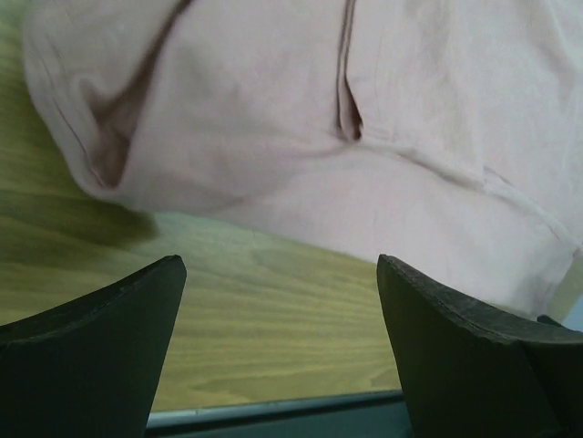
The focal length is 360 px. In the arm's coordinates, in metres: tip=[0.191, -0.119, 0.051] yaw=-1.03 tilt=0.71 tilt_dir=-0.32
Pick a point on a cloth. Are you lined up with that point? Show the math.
Cloth: at (410, 130)
Going straight down, the gripper lands at: (236, 225)
Gap right in the image ≈ 0.120 m
Gap up in the image ≈ 0.035 m
Image right, in the arm's axes = (cos(yaw), sin(yaw)) = (cos(-1.03), sin(-1.03)) = (0.515, -0.857)
Image up, in the arm's axes = (-sin(yaw), cos(yaw)) = (0.857, 0.515)
Move = gap right × image right + gap up × image up = 0.120 × (0.515, -0.857) + 0.035 × (0.857, 0.515) = (0.092, -0.085) m
Target = tip + move = (0.191, -0.119) + (0.092, -0.085) = (0.283, -0.204) m
Distance to move = √(0.092² + (-0.085)²) = 0.125 m
Lined up (within 0.02 m)? 0.125 ≥ 0.02, so no
